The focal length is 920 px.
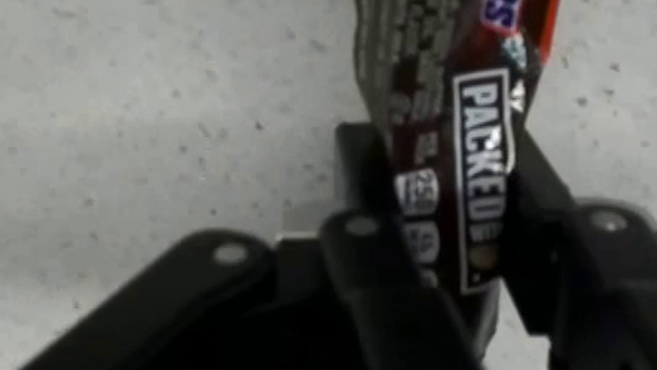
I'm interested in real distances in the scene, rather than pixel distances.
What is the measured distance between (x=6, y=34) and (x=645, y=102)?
0.14 m

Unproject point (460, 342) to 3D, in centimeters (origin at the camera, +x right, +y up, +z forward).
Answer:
(1.4, -1.6, 10.0)

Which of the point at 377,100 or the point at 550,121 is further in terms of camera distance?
the point at 550,121

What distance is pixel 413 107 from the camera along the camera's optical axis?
0.14 metres

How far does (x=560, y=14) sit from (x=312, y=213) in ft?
0.23

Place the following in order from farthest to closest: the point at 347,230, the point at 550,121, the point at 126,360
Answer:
1. the point at 550,121
2. the point at 347,230
3. the point at 126,360

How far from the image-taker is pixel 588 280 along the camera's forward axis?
120 millimetres

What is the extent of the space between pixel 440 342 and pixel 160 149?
0.404ft

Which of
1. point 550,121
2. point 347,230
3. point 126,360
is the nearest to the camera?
point 126,360

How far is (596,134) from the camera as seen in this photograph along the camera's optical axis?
198mm

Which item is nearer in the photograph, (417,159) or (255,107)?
(417,159)

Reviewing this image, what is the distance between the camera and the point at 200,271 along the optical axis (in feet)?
0.39

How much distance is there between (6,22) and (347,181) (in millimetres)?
94

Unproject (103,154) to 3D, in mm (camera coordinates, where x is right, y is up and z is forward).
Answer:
(-52, 7, 211)

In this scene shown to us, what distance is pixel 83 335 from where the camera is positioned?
0.348 ft

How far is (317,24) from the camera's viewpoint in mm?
193

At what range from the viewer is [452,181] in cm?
13.9

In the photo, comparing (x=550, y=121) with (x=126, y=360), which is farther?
(x=550, y=121)

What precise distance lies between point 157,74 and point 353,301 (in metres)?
0.11

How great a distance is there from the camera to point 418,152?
13.8 cm

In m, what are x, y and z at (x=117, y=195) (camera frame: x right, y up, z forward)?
(-0.050, -0.002, 0.216)

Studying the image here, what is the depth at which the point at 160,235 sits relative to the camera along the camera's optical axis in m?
0.22
